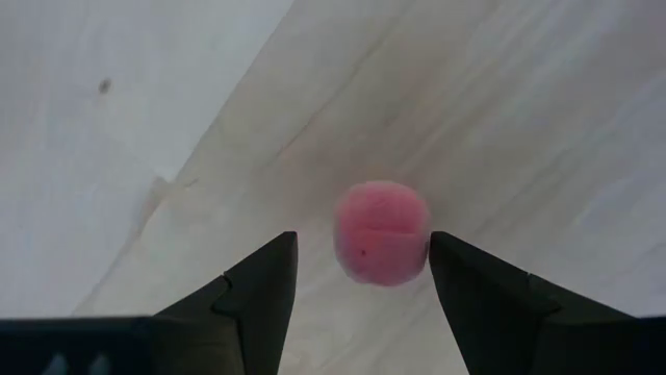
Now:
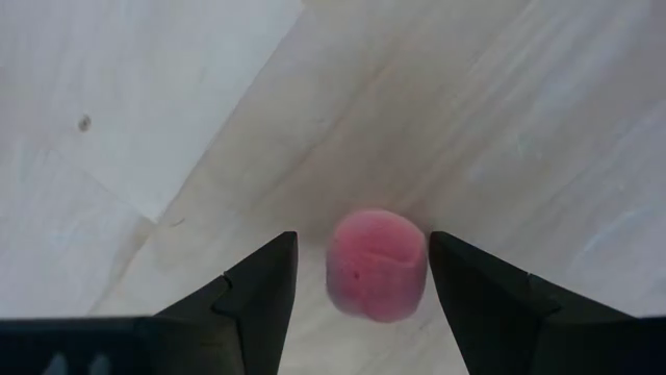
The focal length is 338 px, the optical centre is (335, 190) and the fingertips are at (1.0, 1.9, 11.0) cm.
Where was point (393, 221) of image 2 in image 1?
[395, 193]
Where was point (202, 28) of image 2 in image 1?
out of view
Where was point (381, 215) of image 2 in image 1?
[383, 186]
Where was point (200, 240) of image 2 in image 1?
[212, 201]
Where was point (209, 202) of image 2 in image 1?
[221, 164]
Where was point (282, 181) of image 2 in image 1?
[290, 146]
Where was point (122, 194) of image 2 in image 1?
[139, 156]
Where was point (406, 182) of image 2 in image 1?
[407, 149]
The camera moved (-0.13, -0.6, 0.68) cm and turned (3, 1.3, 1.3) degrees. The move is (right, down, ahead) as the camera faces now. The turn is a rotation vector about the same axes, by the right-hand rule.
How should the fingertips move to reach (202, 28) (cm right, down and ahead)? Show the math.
Same point in image 1: out of view, so can't triangulate
Depth ≈ 9.9 cm
Right of the camera = (x − centre x) × depth ÷ focal length = (202 − 335) × 9.9 ÷ 338 = -3.9 cm
Down from the camera = (y − centre y) × depth ÷ focal length = (28 − 190) × 9.9 ÷ 338 = -4.7 cm
From the fingertips = (right, down, depth) − fingertips = (-3.9, -4.7, 9.9) − (1.0, 1.9, 11.0) = (-4.9, -6.6, -1.1) cm
Is that point where the fingertips would close? no
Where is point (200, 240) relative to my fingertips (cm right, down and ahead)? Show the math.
Same point in image 1: (212, 201)
Lens distortion: small
Without the rotation = (212, 201) rotated by (-3, -1.3, -1.3) degrees = (203, 222)
Disparity in y = 222 − 240 = -18 px
Pixels from centre = 222 − 190 = 32 px
Depth = (focal length × move down − pixels from centre × move ahead) ÷ disparity = (338 × (-0.6) − 32 × 0.68) ÷ (-18) = (-202.8 − 21.76) ÷ (-18) = -224.56 ÷ (-18) = 12.5 cm
Right of the camera = (x − centre x) × depth ÷ focal length = (200 − 335) × 12.5 ÷ 338 = -5.0 cm
Down from the camera = (y − centre y) × depth ÷ focal length = (240 − 190) × 12.5 ÷ 338 = 1.8 cm
From the fingertips = (right, down, depth) − fingertips = (-5.0, 1.8, 12.5) − (1.0, 1.9, 11.0) = (-6.0, -0.1, 1.5) cm
Is that point where the fingertips would close? no
